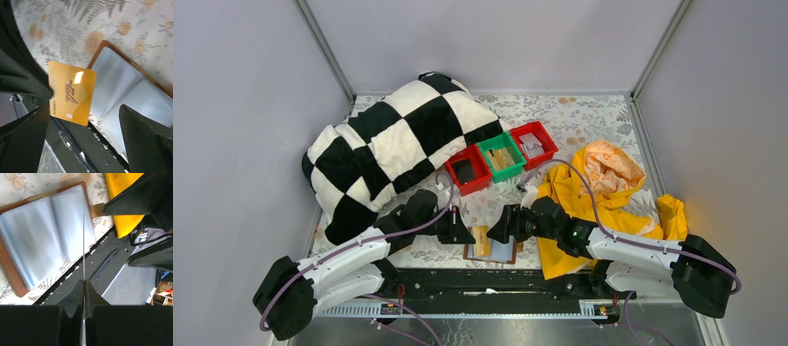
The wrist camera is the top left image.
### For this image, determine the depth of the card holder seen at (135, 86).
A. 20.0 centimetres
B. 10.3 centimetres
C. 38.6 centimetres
A

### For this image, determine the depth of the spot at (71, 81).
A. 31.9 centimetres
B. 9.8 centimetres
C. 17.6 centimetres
C

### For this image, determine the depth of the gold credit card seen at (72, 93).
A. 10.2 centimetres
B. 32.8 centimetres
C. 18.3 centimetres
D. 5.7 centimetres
C

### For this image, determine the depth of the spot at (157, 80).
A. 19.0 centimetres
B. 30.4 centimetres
A

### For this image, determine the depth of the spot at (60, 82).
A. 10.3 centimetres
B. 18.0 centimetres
B

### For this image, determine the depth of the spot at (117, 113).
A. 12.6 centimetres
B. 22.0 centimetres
B

